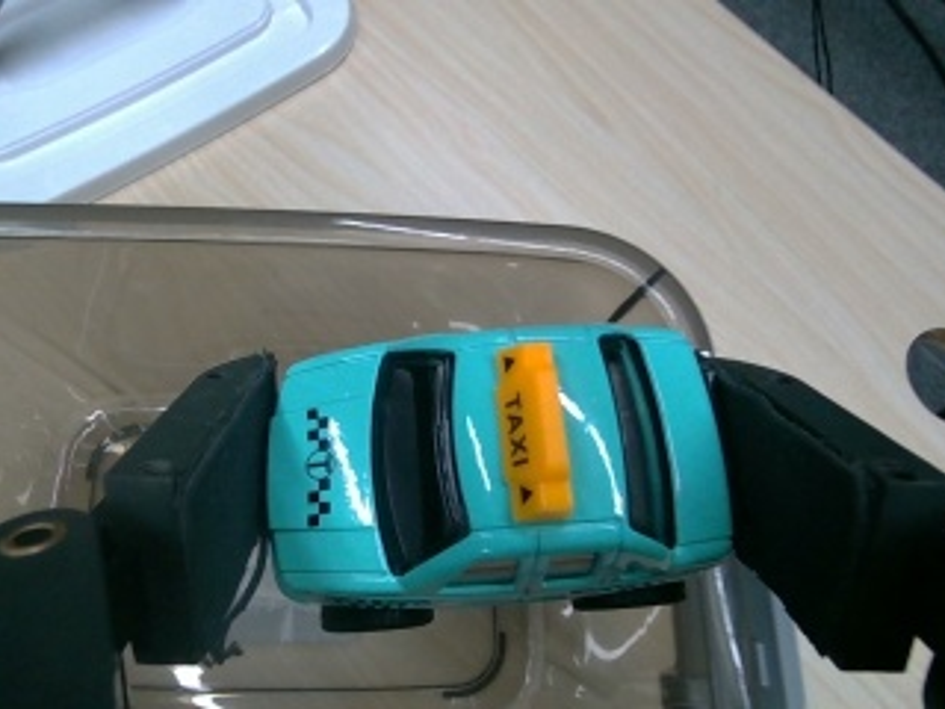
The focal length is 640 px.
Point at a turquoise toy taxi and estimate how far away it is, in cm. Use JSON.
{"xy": [497, 468], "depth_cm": 7.1}
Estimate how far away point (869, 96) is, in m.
1.169
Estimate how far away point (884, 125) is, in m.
1.150
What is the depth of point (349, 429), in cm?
7.9
